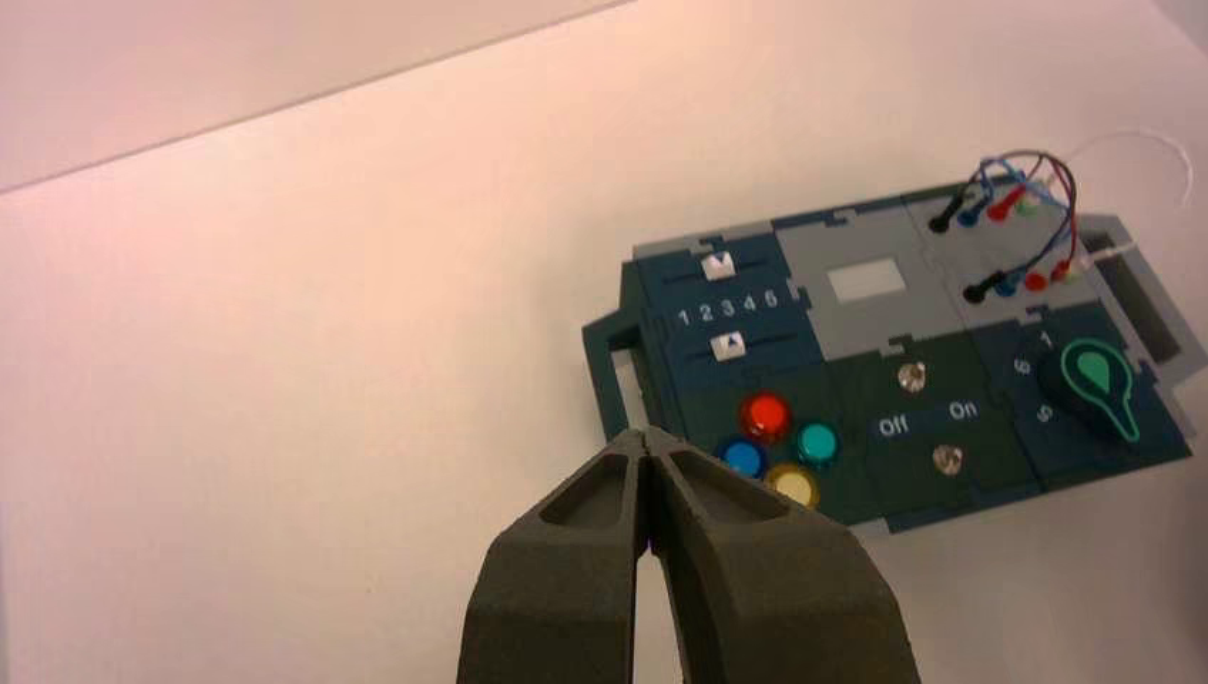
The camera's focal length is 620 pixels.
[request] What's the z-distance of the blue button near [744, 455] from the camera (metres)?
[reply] 0.361
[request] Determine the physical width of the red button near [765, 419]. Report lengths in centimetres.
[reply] 3.0
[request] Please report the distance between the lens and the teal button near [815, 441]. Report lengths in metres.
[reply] 0.364
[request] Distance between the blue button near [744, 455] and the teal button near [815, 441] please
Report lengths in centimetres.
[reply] 4.3
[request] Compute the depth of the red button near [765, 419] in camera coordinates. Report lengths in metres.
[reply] 0.368
